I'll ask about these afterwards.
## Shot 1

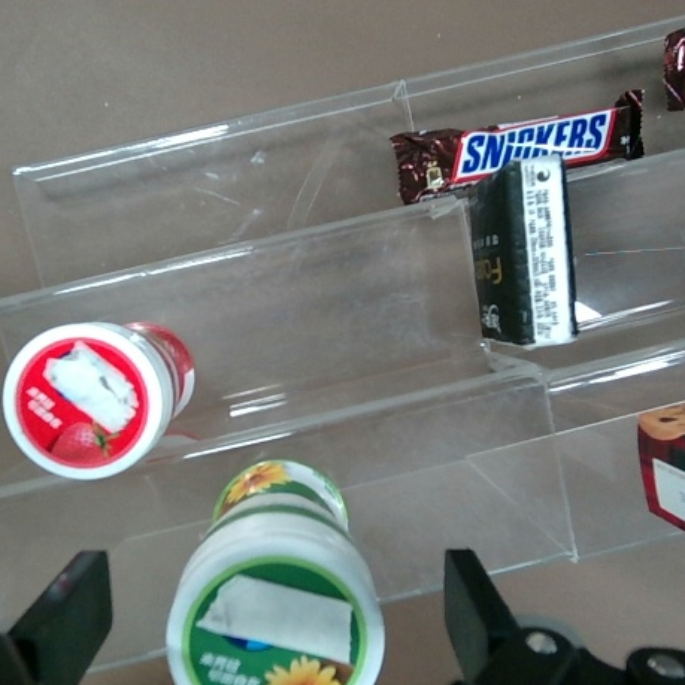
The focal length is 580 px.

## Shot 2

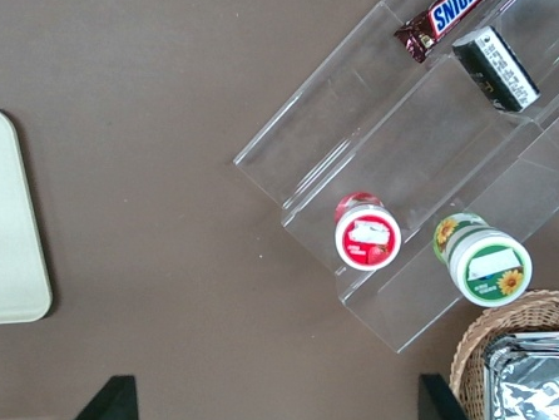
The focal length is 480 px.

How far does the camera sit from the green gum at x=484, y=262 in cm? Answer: Close to 34.3 cm.
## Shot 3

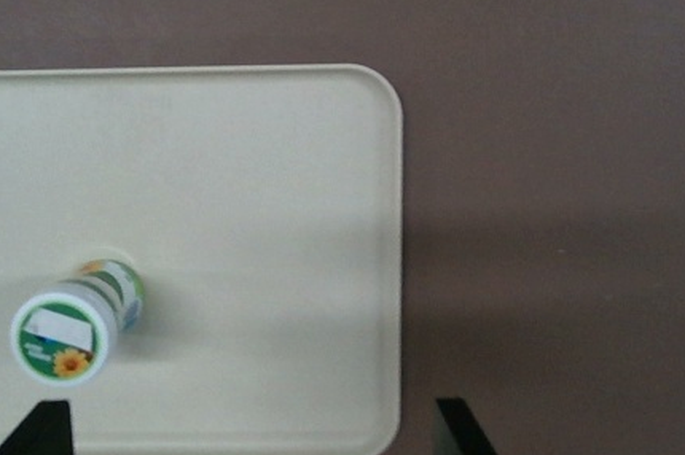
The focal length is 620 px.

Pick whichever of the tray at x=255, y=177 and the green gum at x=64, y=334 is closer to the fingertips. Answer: closer: the green gum
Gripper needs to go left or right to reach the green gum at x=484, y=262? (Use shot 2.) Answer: The answer is right.
